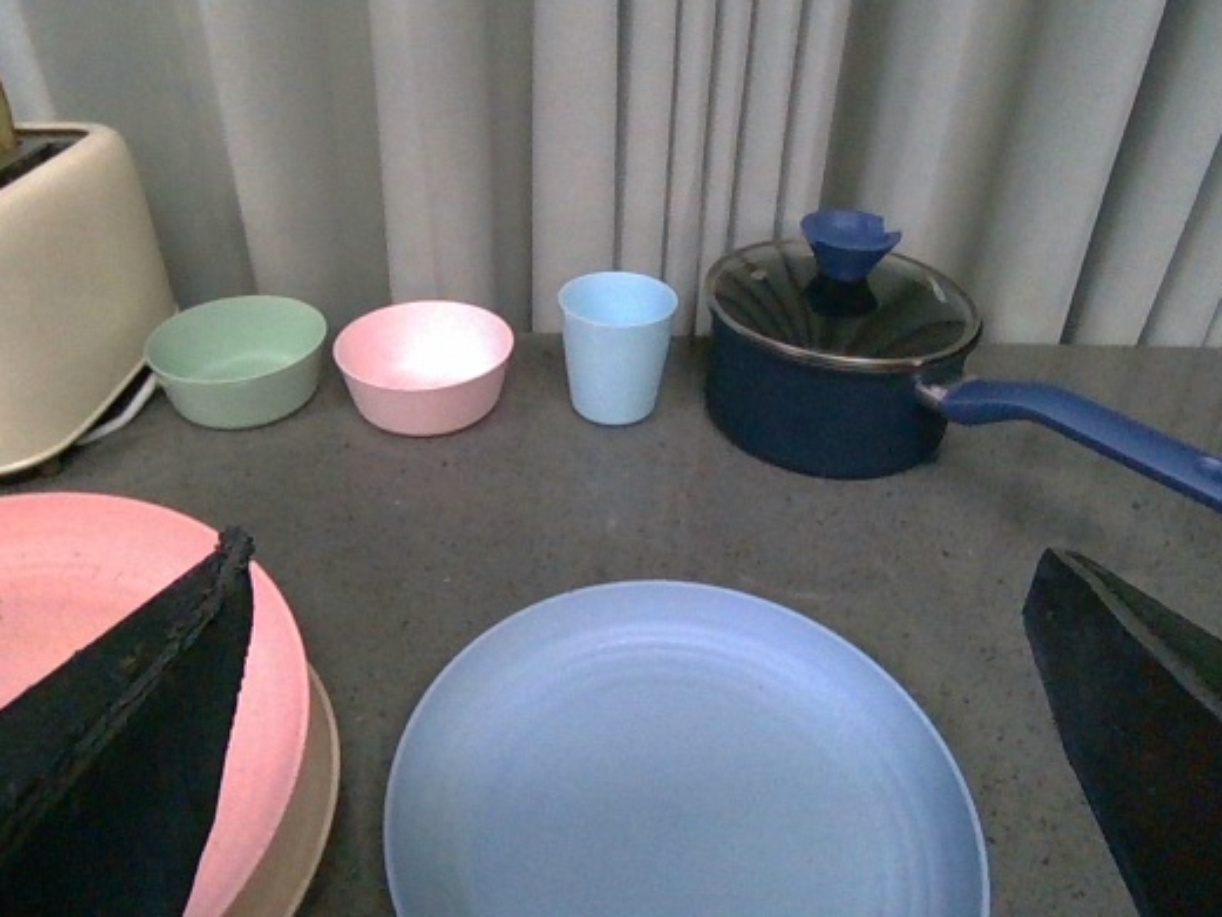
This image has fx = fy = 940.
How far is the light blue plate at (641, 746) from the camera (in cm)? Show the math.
Actual size: about 21.7 cm
Opposite edges: (399, 749), (946, 749)
Apparent size = 946 - 399 = 547 px
Depth = focal length * actual size / apparent size = 940 * 21.7 / 547 = 37.3 cm
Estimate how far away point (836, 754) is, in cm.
39.2
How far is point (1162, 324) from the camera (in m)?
0.706
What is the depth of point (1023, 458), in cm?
58.4
